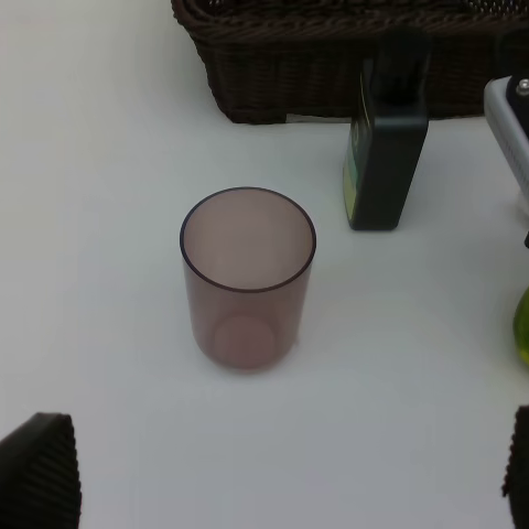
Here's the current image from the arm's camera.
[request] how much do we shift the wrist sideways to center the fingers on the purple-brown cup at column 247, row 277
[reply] 1.8 cm to the left
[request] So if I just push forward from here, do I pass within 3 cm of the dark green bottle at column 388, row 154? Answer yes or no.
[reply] No
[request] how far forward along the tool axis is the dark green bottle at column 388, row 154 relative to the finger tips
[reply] About 33.3 cm
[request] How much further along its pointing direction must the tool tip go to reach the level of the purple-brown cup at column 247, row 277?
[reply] About 27.8 cm
